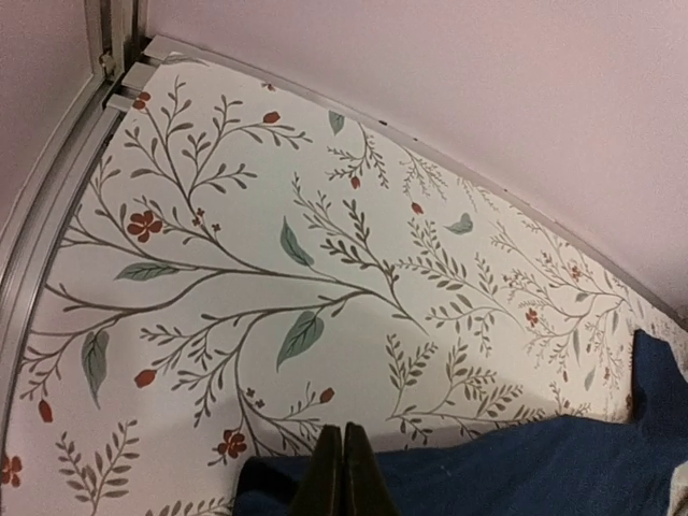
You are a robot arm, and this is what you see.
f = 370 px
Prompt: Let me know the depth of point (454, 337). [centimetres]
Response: 21 centimetres

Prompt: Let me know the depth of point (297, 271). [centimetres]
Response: 18 centimetres

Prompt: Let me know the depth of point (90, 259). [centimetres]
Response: 14 centimetres

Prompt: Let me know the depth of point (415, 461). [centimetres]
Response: 17 centimetres

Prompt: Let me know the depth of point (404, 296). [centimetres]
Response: 20 centimetres

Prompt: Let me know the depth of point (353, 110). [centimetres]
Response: 24 centimetres

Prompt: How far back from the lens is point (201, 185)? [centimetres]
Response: 17 centimetres

